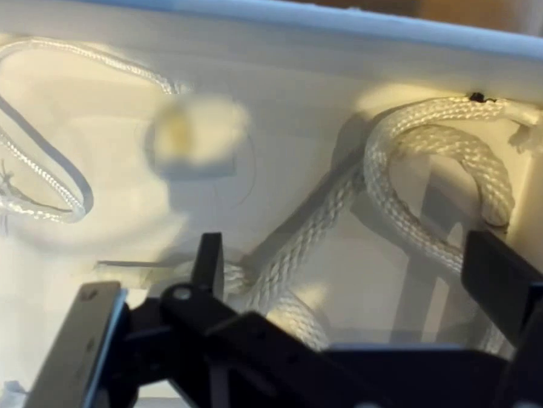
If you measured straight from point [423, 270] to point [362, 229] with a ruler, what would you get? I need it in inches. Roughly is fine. approx. 2 in
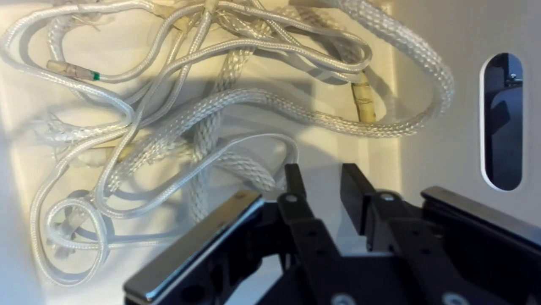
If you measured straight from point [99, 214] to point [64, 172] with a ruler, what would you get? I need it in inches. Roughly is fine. approx. 2 in
